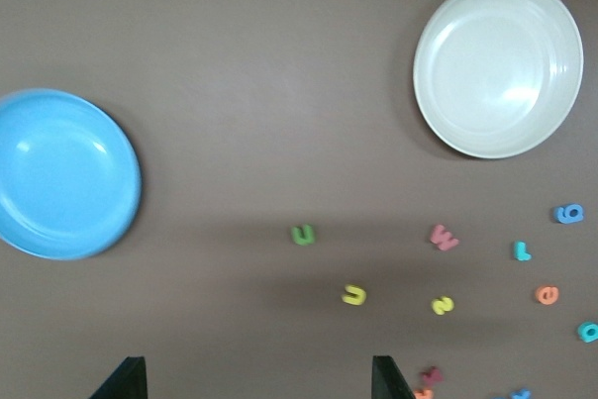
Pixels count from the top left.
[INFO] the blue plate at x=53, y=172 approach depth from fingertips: 31.2 cm
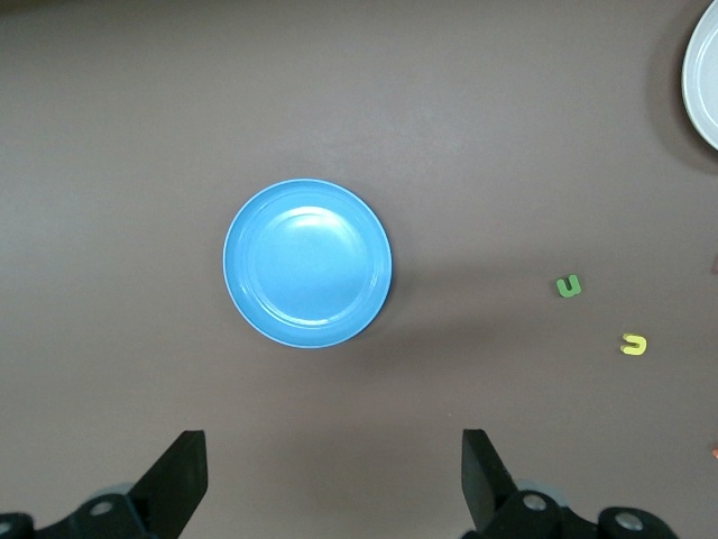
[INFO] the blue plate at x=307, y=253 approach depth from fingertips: 36.4 cm
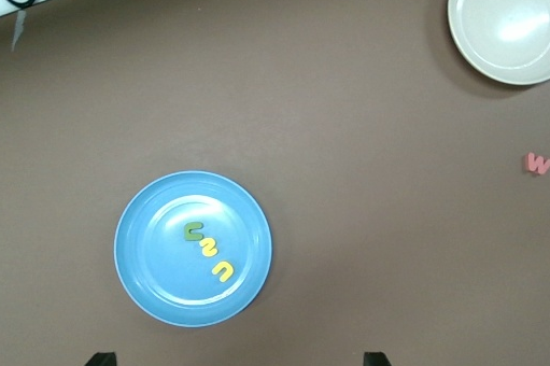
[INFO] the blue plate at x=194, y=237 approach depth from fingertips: 38.4 cm
